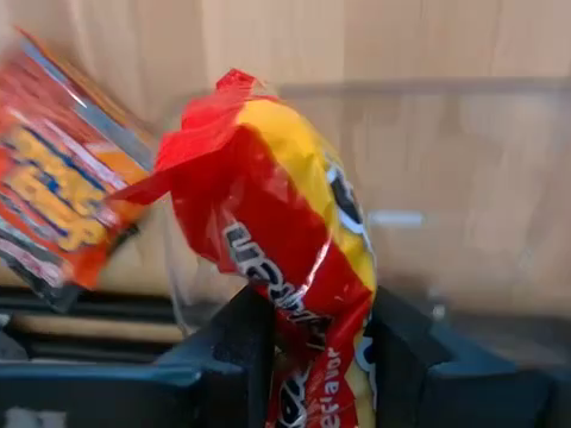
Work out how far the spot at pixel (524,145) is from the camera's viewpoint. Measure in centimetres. 29.5 cm
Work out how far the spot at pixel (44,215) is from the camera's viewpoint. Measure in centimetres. 25.8 cm
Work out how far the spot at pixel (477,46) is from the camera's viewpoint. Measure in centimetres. 27.1 cm
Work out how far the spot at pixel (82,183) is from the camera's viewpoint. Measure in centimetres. 26.1 cm
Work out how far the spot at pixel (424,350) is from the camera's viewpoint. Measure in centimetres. 6.3 cm
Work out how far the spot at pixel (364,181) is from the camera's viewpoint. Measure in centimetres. 31.2 cm
